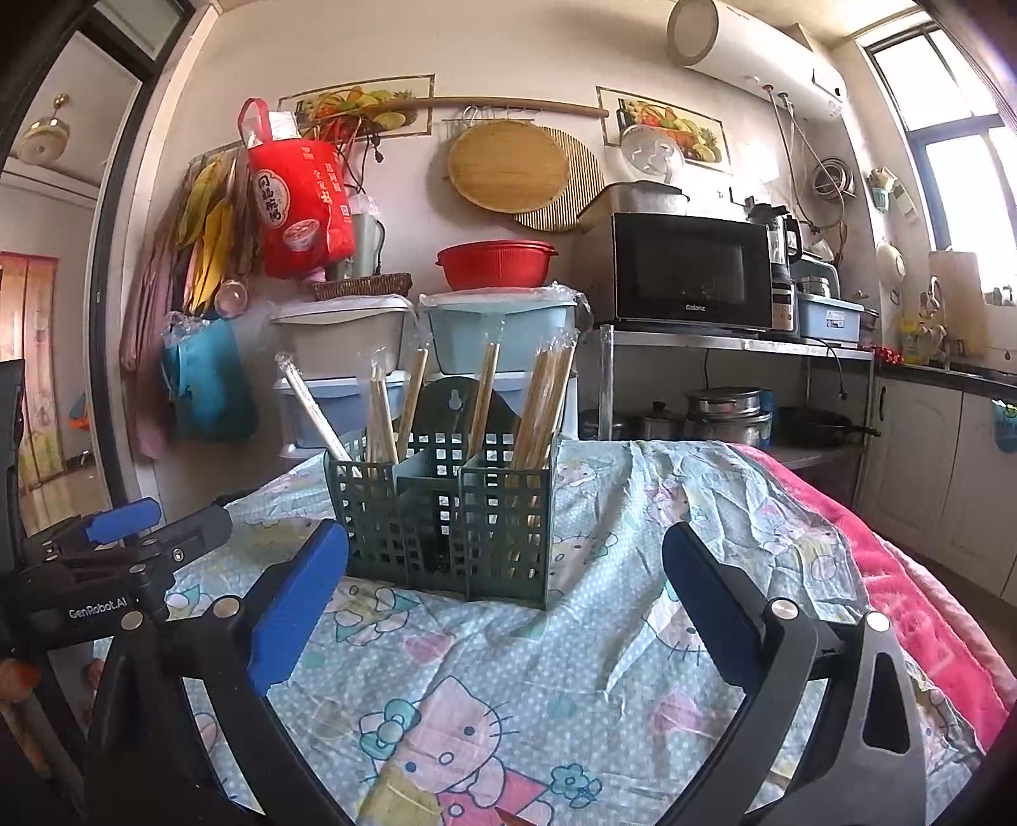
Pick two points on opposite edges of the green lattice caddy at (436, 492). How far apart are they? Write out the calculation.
Physical span ~ 17.5 cm
Endpoints: (430, 590), (445, 378)
Apparent span = sqrt((445 - 430)**2 + (590 - 378)**2) = 213 px
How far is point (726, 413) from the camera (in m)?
0.911
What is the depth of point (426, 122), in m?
0.995
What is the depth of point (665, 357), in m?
1.231
